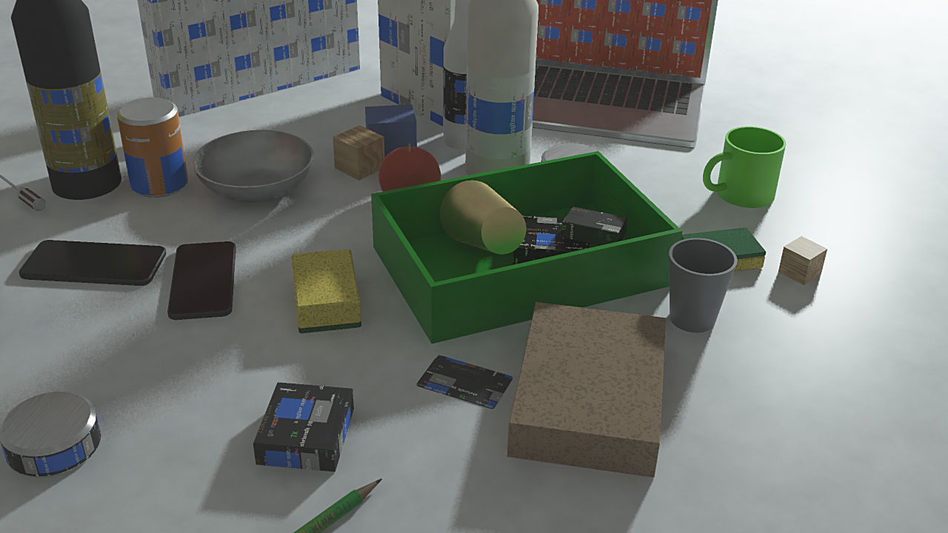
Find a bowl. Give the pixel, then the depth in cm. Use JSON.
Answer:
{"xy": [253, 164], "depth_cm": 142.6}

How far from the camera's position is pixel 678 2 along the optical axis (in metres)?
1.611

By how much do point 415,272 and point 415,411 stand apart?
0.162m

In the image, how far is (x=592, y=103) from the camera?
1592 mm

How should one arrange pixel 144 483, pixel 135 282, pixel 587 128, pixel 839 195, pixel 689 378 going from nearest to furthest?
pixel 144 483
pixel 689 378
pixel 135 282
pixel 839 195
pixel 587 128

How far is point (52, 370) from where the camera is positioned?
1.083 metres

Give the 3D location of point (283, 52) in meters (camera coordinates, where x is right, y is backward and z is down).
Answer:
(-0.289, -1.607, -0.325)

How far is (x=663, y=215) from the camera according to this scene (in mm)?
1210

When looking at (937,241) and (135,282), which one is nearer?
(135,282)

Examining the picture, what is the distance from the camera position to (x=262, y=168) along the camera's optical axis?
4.673 feet

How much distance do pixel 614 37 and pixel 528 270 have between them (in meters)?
0.663

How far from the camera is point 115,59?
1720 millimetres

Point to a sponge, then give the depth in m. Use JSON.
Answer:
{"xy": [326, 291], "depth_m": 1.143}

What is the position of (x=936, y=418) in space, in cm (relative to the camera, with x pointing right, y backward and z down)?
(45.8, -104.7, 15.1)

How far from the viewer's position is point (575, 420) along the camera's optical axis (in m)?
0.972

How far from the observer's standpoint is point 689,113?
5.148 ft

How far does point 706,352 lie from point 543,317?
0.182m

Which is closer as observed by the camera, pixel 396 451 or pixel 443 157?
pixel 396 451

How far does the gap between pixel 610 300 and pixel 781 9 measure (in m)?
1.010
